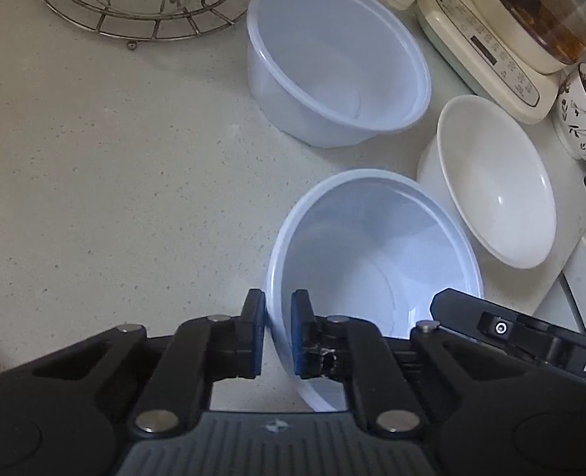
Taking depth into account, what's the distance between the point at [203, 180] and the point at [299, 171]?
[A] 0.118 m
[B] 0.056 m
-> [B] 0.056 m
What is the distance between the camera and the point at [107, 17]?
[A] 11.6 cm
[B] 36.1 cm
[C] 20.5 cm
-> [C] 20.5 cm
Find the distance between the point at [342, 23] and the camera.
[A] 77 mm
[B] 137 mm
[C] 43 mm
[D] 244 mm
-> [D] 244 mm
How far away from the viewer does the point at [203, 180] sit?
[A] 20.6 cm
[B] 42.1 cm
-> [A] 20.6 cm
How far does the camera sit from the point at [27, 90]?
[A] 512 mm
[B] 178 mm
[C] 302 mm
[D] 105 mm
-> [B] 178 mm
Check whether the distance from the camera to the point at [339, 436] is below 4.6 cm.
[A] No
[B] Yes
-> [A] No
